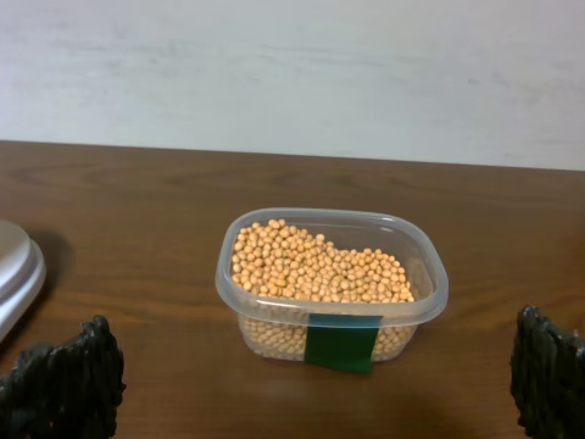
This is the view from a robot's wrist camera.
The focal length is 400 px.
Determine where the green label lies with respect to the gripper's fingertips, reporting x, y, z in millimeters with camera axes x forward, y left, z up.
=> [177, -23, -54]
